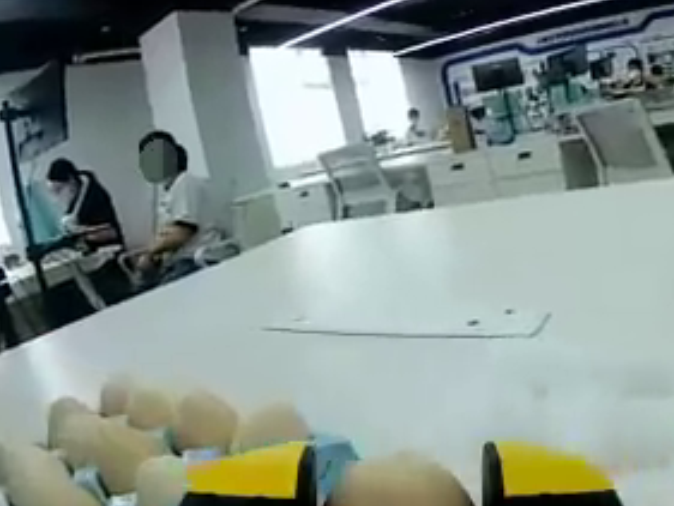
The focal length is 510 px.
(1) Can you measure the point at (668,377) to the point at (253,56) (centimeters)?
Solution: I get 542 cm.
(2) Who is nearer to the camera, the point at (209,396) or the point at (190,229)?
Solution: Looks like the point at (209,396).
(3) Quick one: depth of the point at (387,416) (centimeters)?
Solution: 30 cm.
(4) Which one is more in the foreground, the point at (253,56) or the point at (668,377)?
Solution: Looks like the point at (668,377).
